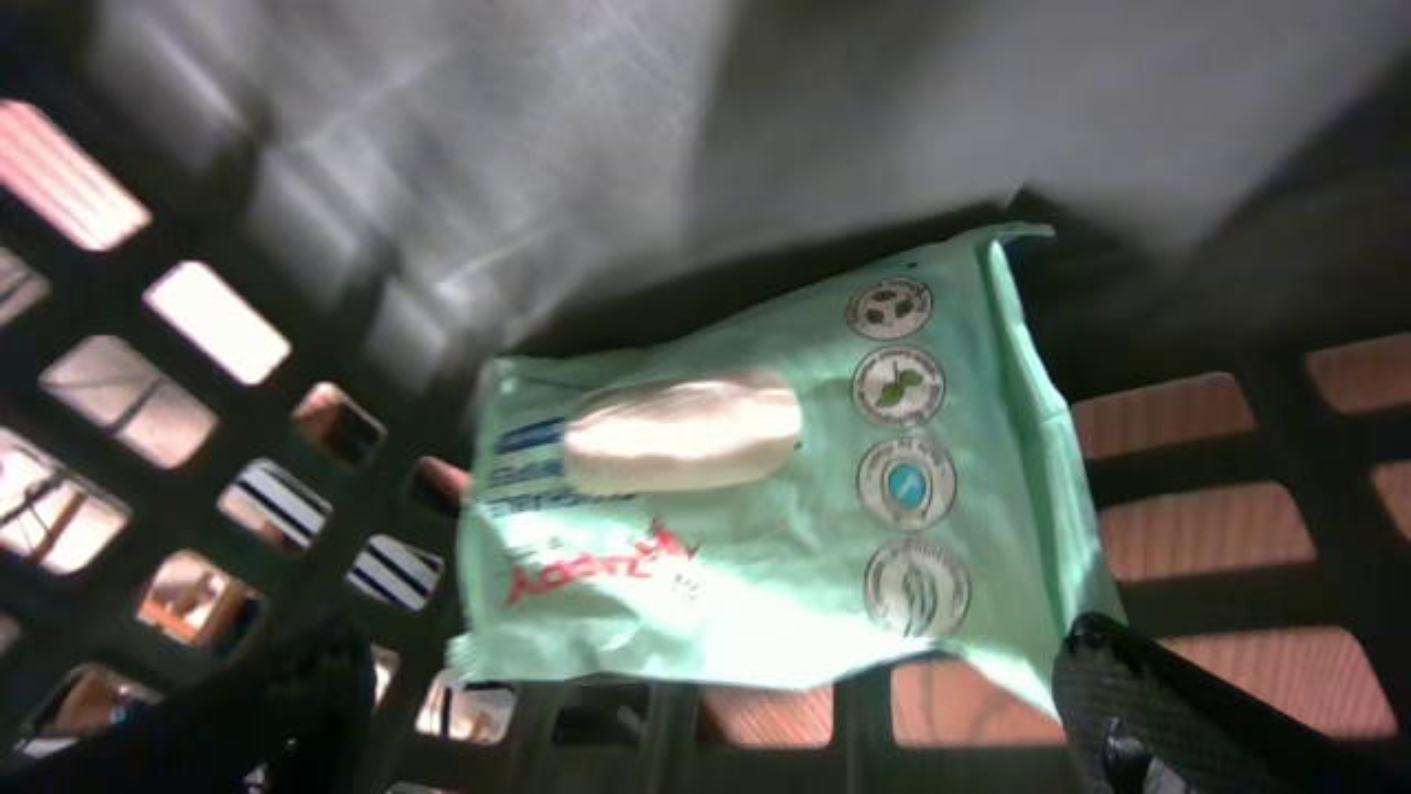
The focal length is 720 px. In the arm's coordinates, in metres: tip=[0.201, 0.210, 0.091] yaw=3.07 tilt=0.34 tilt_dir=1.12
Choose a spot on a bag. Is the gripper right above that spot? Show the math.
Bag: at (781, 506)
Spot straight below the gripper: (724, 511)
Offset right in the picture ≈ 0.008 m
Offset up in the picture ≈ 0.002 m
Picture right, in the arm's axes = (cos(yaw), sin(yaw)) = (cos(3.07), sin(3.07)) = (-0.997, 0.072)
Picture up, in the arm's axes = (-sin(yaw), cos(yaw)) = (-0.072, -0.997)
Move = offset right * picture right + offset up * picture up = 0.008 * (-0.997, 0.072) + 0.002 * (-0.072, -0.997) = (-0.008, -0.001) m
Goal = tip + move = (0.201, 0.210) + (-0.008, -0.001) = (0.193, 0.209) m
Length of the move = sqrt((-0.008)^2 + (-0.001)^2) = 0.008 m
Lined up (within 0.02 m)? 0.008 < 0.02, so yes
